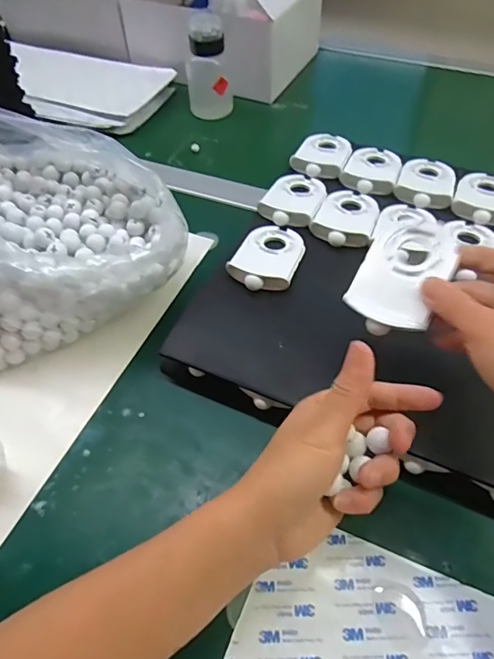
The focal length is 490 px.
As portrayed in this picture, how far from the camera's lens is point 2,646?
0.251 metres

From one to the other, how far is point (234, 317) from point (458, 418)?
0.645 ft

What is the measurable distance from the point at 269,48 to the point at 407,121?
1353 millimetres

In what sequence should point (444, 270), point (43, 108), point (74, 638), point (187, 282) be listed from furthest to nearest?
point (43, 108), point (187, 282), point (444, 270), point (74, 638)

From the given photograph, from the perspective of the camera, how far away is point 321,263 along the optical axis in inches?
17.80

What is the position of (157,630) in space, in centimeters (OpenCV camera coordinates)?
(-4.8, 16.0, 26.0)

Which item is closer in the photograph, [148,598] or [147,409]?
[148,598]

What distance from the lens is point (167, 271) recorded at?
41.4cm

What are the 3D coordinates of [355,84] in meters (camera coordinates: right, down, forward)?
(0.407, -0.919, 1.811)

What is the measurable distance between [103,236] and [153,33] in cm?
50.5

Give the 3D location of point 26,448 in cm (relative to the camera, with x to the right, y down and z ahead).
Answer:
(-16.9, 9.1, 37.3)

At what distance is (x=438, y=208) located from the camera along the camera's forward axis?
500mm

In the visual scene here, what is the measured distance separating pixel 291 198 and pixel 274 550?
13.75 inches

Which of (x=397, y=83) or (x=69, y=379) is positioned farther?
(x=397, y=83)

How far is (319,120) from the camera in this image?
74.48 inches

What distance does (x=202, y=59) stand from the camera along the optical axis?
64.2 cm

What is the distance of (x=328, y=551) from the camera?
327 millimetres

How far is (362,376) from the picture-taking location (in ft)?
0.886

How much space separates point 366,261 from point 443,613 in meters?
0.233

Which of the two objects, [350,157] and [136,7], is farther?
[136,7]

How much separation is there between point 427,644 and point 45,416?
31.1cm

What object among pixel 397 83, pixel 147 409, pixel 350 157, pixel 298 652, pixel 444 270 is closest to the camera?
pixel 298 652

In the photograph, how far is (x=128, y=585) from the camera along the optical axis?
252mm
